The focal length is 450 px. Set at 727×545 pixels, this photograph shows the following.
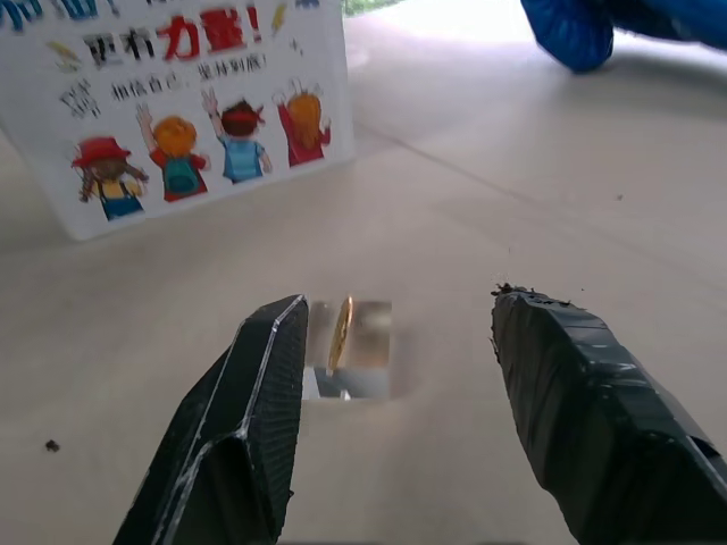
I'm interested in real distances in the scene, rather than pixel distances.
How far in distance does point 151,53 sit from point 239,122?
50 mm

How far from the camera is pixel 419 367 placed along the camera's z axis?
150 millimetres

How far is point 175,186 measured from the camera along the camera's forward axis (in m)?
0.24

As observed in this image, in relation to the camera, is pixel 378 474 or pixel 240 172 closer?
pixel 378 474

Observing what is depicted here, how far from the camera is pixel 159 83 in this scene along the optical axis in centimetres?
20.6

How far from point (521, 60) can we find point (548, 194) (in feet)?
0.72

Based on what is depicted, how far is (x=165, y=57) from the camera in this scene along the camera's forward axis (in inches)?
7.88

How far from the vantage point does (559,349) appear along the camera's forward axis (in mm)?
73

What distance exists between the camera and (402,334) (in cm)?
16.5

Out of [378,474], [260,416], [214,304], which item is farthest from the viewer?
[214,304]

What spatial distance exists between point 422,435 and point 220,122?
182 millimetres

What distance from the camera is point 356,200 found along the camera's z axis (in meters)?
0.24

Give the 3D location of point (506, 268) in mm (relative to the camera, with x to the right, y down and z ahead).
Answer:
(64, -2, 190)

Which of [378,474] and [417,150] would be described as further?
[417,150]

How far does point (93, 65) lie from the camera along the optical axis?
189 mm

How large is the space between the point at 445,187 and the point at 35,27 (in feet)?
0.64

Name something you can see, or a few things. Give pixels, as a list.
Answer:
- small clear plastic holder (353, 366)

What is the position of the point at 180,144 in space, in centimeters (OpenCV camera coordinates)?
(-9.0, -6.5, 22.6)
